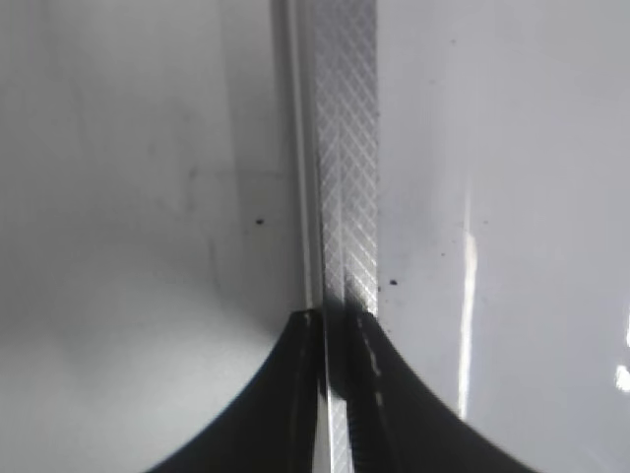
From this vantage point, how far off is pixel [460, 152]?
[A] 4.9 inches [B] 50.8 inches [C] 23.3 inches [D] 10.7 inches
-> A
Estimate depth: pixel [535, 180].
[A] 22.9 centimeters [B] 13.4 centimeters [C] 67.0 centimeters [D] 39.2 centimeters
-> B
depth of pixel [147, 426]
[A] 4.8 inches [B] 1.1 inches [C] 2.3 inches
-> A
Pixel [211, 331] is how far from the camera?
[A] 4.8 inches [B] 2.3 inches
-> A
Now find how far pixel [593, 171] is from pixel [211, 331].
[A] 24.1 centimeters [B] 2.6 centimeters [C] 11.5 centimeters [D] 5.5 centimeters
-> C
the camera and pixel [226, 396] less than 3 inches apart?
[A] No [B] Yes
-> A
